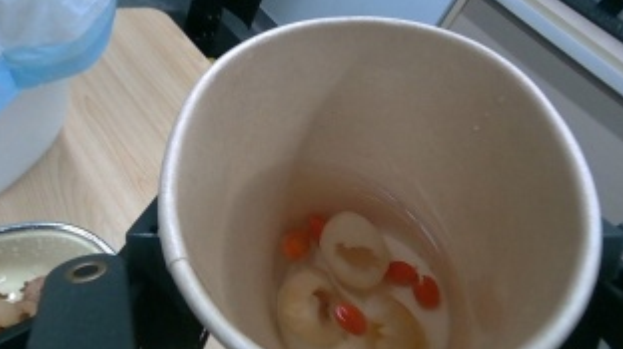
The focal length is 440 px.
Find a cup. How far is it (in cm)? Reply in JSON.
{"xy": [374, 208], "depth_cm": 14.5}
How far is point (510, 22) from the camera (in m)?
1.292
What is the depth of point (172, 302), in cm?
7.5
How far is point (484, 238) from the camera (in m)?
0.104
